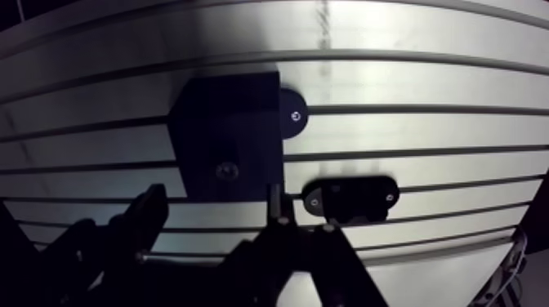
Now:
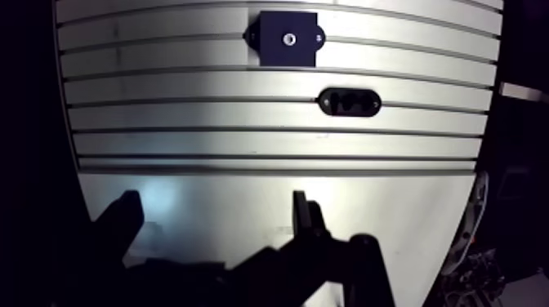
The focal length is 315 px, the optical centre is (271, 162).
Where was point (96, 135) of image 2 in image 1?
[41, 229]
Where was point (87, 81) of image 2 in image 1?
[7, 177]
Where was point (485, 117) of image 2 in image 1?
[539, 181]
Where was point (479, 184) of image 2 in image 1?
[515, 250]
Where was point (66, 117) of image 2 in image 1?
[5, 208]
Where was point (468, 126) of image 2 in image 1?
[515, 195]
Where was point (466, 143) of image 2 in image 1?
[507, 213]
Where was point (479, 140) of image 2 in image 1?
[526, 207]
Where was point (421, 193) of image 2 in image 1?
[441, 272]
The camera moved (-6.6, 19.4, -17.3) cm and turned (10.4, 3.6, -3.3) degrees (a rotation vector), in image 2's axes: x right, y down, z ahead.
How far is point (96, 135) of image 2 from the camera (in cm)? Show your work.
In image 1: (41, 229)
Lens distortion: too large to triangulate
Estimated depth ~ 50.5 cm
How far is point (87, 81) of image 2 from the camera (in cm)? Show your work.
In image 1: (7, 177)
Lens distortion: too large to triangulate
Estimated depth ~ 46.1 cm
